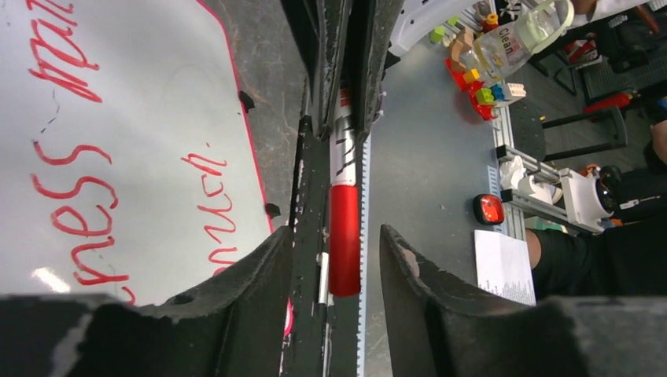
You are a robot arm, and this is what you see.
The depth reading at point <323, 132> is 13.7 cm.
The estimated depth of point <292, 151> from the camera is 50.6 cm.
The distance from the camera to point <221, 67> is 42.4 cm.
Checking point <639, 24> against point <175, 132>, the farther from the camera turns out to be point <639, 24>.
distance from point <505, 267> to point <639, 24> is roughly 387.6 cm
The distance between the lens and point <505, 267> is 71.2 cm.
